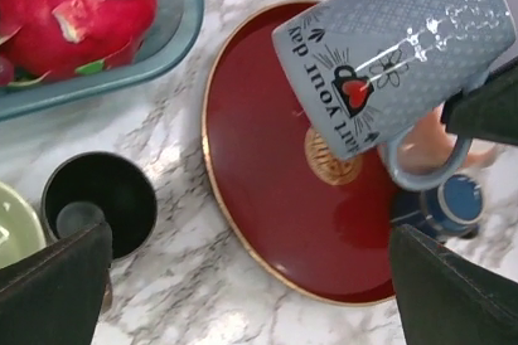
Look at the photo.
> In this picture, the blue dotted mug seen at x=373, y=57 is left of the gripper or right? Answer in JSON.
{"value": "right"}
> Along the approach vector, what's the offset from the TCP to the red plate seen at x=306, y=210 in cm? Answer in JSON.
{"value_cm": 18.8}
> Which way is the red plate seen at x=306, y=210 from the fingertips, left or right, and how far in cm? Answer in JSON. Count right as positive.
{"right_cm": 4.2}
